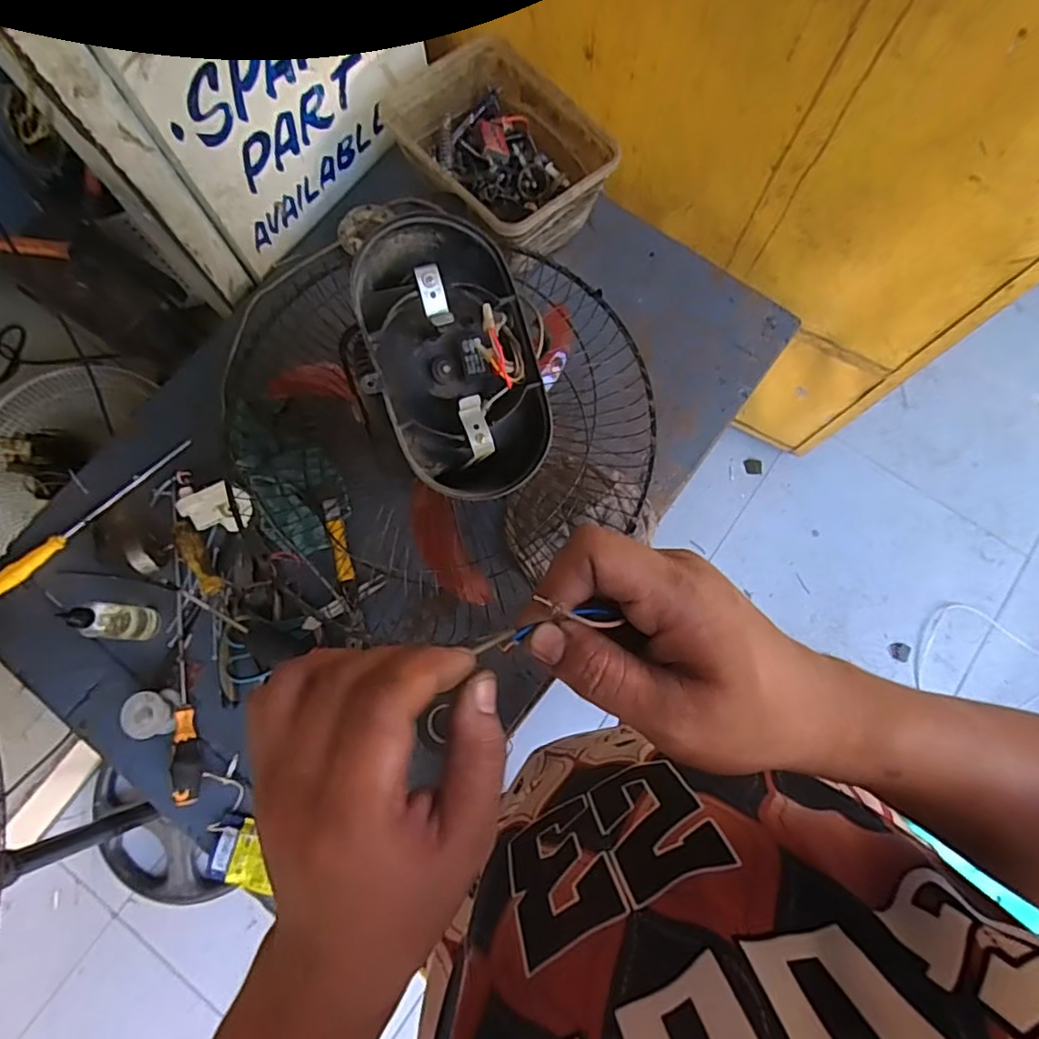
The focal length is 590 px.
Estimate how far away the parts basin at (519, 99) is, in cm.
80.9
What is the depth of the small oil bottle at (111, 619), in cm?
68.3
